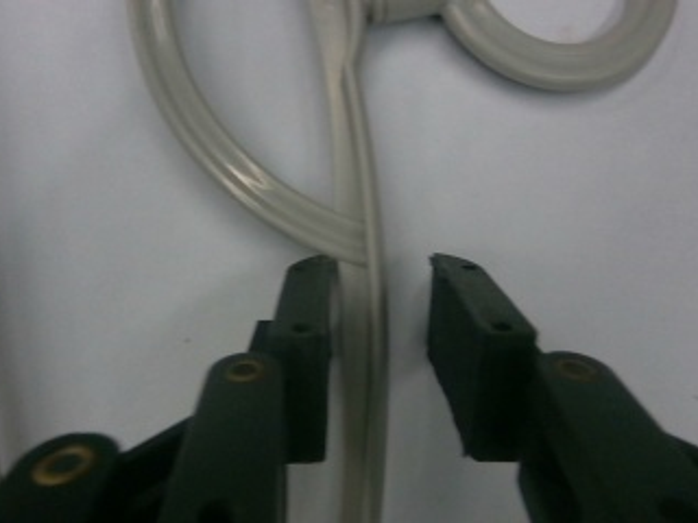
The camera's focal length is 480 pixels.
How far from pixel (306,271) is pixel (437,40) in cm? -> Somewhere around 7.2 centimeters.
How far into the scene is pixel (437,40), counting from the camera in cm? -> I'd say 11.9 centimeters.
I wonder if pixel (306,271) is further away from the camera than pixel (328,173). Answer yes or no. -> no
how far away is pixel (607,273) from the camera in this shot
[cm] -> Estimated at 11.5 centimeters.
